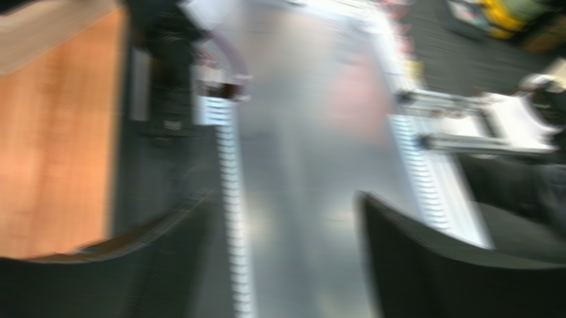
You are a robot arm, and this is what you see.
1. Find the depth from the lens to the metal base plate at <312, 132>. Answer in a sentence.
Its depth is about 48.7 cm.
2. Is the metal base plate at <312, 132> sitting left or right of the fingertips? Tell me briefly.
right
